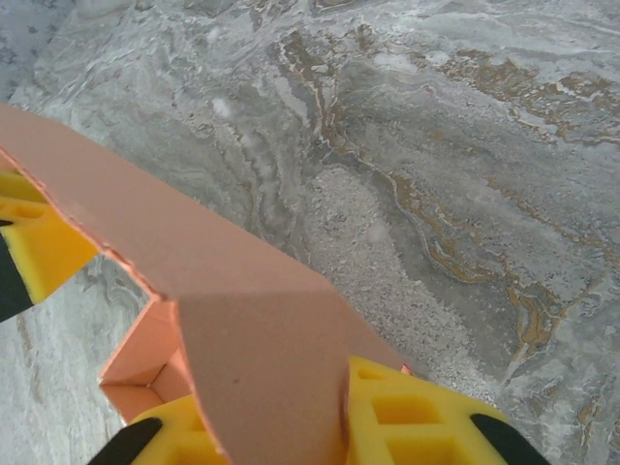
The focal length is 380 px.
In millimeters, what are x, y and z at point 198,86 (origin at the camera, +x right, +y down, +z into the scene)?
(-111, -144, 371)

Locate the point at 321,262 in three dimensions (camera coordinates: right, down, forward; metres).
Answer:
(0.006, 0.018, 0.240)

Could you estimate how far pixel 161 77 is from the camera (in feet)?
1.333

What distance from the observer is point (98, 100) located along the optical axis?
0.446 metres

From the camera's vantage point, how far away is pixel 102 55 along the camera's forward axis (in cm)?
48.9

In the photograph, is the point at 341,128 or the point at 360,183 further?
the point at 341,128

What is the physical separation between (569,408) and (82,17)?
0.731 m

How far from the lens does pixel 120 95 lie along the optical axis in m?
0.428

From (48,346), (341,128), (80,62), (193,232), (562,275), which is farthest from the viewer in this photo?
(80,62)

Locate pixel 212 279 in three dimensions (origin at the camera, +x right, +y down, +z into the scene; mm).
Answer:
(-15, 7, 59)

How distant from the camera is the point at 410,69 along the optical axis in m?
0.270

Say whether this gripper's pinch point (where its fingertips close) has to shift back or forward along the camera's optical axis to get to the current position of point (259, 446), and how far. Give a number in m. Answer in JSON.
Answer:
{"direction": "back", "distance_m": 0.038}

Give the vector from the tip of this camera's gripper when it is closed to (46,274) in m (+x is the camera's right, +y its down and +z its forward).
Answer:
(-0.107, -0.019, 0.056)

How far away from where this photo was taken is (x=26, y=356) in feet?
1.052

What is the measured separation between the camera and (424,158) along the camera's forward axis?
0.238 meters

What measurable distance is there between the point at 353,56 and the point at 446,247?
177 millimetres

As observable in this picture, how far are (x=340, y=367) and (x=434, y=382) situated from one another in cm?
13.7

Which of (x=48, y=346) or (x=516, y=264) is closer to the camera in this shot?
(x=516, y=264)

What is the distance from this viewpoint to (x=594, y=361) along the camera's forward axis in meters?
0.165

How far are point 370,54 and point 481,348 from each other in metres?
0.225

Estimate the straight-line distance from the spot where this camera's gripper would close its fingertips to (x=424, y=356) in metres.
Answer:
0.119

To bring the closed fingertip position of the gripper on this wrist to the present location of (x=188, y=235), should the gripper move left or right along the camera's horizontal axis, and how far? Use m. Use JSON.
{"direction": "left", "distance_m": 0.025}

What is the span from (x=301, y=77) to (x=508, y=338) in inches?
9.72

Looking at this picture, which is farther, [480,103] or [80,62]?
[80,62]

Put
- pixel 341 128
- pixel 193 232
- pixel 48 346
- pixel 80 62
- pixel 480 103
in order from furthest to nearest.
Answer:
pixel 80 62
pixel 48 346
pixel 341 128
pixel 480 103
pixel 193 232

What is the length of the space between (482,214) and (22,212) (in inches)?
8.63

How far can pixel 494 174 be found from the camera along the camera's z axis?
0.215 m
